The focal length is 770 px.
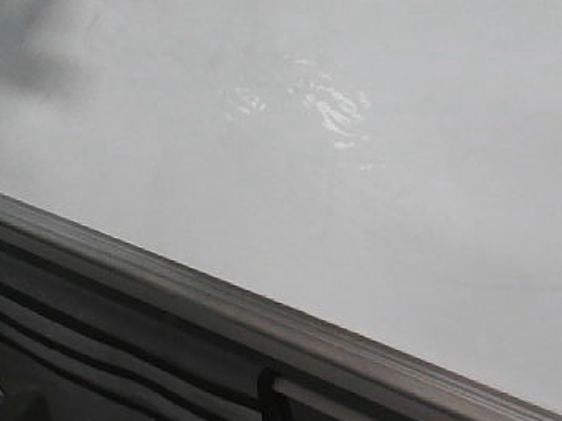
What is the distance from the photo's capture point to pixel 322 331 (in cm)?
39.8

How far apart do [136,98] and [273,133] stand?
10.0 cm

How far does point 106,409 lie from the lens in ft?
2.290

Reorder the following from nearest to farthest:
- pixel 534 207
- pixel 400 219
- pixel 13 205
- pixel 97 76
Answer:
pixel 534 207 → pixel 400 219 → pixel 97 76 → pixel 13 205

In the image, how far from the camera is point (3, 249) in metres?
0.632

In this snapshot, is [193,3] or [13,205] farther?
[13,205]

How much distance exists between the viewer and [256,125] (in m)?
0.417

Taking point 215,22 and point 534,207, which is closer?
point 534,207

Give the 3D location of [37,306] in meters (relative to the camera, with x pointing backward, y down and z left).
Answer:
(-0.651, 0.080, 0.201)

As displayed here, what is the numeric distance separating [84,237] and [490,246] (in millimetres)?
257

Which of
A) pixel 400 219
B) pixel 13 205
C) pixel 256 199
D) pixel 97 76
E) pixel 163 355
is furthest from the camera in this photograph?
pixel 163 355

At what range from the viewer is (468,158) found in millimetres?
353

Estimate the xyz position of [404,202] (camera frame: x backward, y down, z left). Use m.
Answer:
(-0.372, -0.004, -0.060)

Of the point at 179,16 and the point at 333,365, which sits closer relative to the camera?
the point at 333,365

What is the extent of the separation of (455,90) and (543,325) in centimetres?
11.4

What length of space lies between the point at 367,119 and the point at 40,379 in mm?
502

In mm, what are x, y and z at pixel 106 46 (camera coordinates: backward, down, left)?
(-475, -99, 105)

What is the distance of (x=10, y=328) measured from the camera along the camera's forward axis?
714 millimetres

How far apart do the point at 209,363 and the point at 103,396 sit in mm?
179

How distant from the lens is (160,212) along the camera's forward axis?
0.455 meters

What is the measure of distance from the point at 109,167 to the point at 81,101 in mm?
47

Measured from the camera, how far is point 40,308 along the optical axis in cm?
64.9

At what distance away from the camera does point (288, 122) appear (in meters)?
0.406
